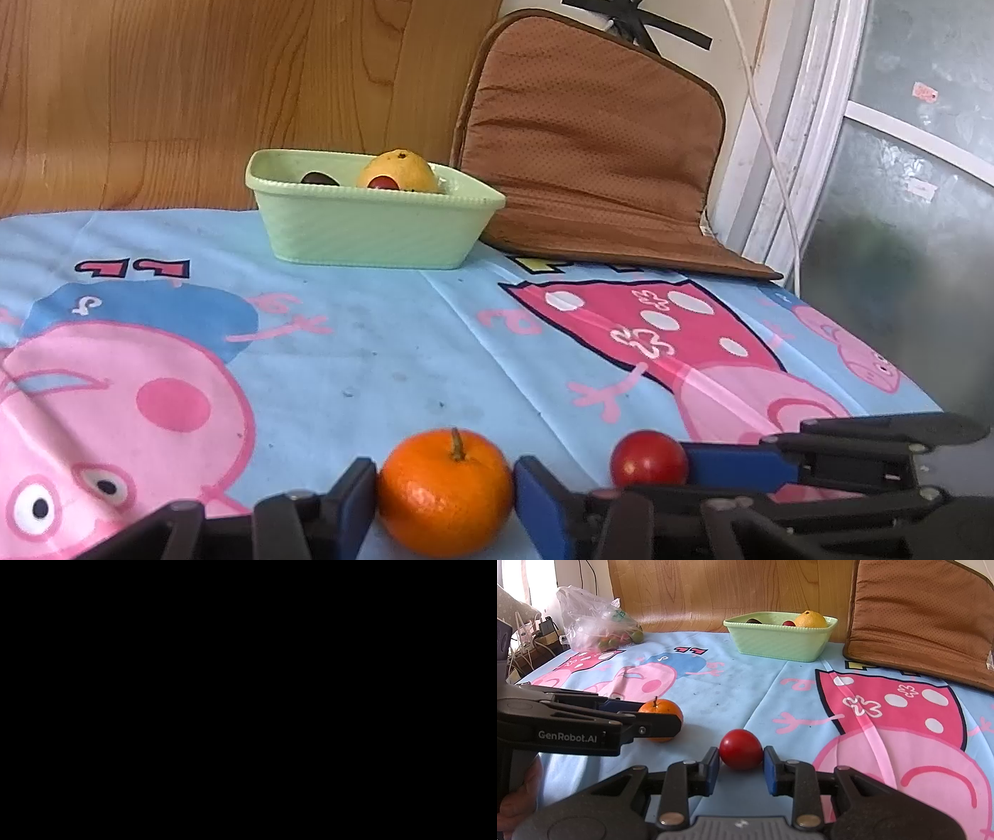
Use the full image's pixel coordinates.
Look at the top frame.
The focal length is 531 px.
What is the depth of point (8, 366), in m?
0.171
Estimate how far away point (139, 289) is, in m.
0.254
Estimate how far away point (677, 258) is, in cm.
44.4
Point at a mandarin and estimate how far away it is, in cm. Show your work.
Location: (445, 493)
Edge pixels: (379, 494), (512, 494)
Apparent size = 512 − 379 = 133 px
Actual size ≈ 3.7 cm
Depth = focal length × actual size / apparent size = 531 × 3.7 / 133 = 14.8 cm
